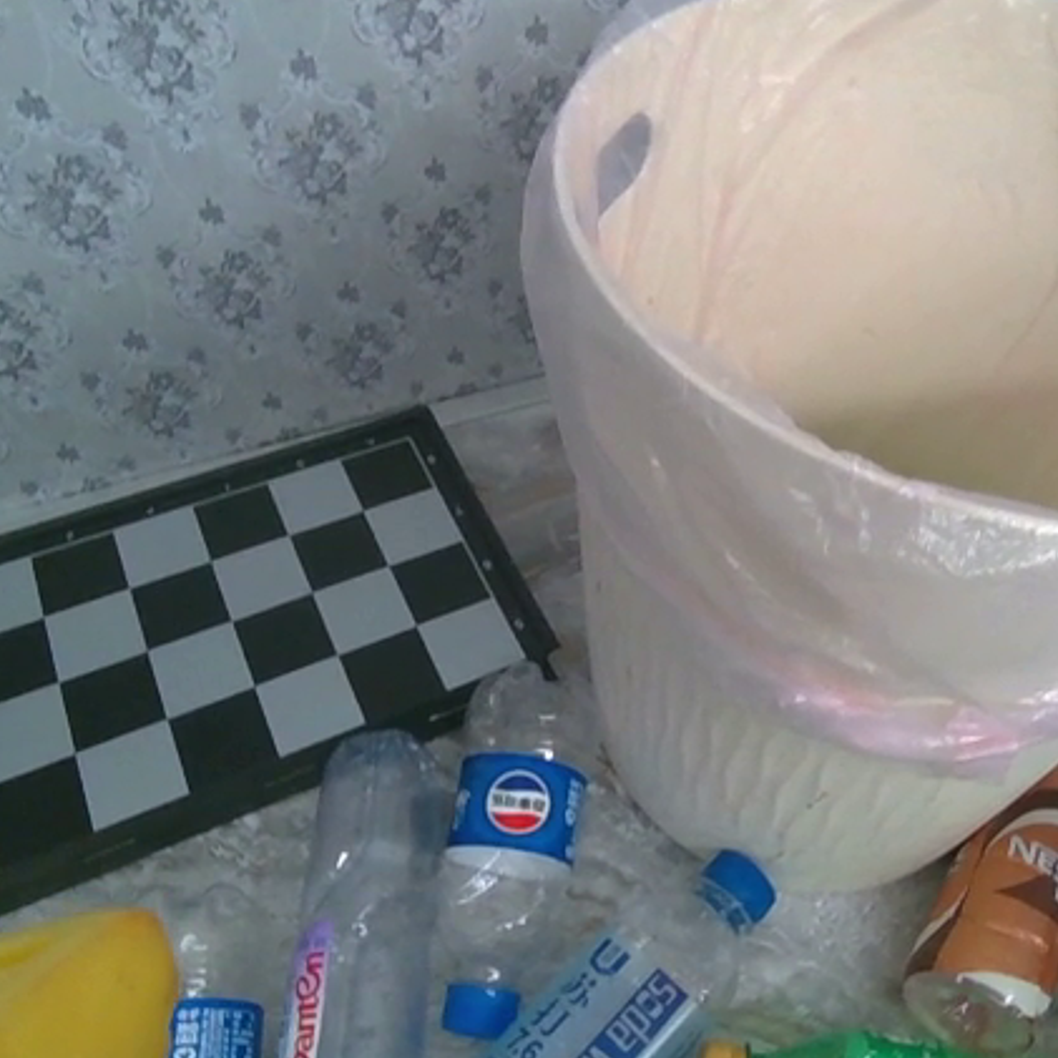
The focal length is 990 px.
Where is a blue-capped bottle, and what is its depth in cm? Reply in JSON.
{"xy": [531, 727], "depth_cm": 43.6}
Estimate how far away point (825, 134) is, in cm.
39.5
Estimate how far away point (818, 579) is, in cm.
23.3
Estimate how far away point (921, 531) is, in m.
0.211
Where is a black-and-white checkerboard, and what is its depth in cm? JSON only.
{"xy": [74, 692], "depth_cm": 44.9}
